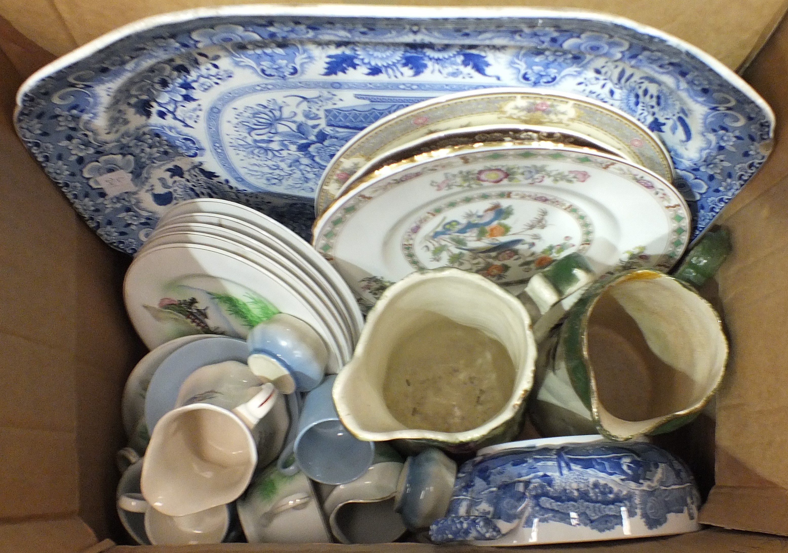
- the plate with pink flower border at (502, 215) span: 232 mm.
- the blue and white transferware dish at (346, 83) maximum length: 396 mm.
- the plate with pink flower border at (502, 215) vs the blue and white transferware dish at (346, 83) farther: The plate with pink flower border.
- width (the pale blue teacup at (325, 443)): 65 mm.
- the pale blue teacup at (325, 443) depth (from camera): 450 mm.
